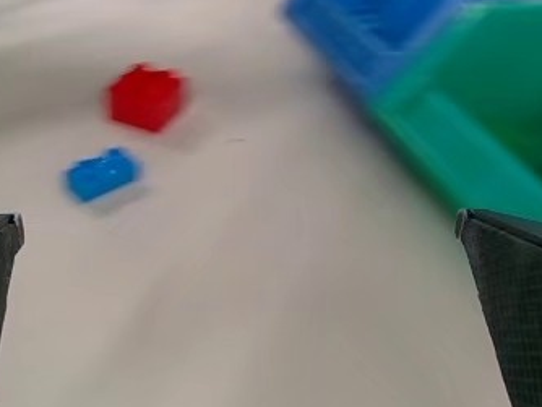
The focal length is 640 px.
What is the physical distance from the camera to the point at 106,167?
0.27 meters

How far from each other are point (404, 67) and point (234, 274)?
0.12 metres

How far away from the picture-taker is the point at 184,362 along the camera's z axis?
0.21 metres

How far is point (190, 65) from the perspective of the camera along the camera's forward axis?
371mm

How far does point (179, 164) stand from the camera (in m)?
0.29

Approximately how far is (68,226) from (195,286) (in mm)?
60

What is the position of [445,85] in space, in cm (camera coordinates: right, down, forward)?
(7.7, -5.3, 29.2)

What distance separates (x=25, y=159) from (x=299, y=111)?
0.469 ft

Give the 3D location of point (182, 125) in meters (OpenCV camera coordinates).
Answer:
(-0.045, -0.040, 0.321)

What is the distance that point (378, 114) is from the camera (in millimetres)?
294

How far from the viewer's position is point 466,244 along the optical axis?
0.11 meters

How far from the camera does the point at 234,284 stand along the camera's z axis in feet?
0.78

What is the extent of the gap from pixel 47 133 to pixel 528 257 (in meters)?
0.26

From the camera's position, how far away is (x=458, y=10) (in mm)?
285

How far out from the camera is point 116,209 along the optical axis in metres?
0.26

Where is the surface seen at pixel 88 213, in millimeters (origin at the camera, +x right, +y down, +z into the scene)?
(-75, 4, 260)

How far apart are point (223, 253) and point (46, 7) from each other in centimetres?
26.4

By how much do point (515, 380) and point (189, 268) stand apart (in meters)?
0.16
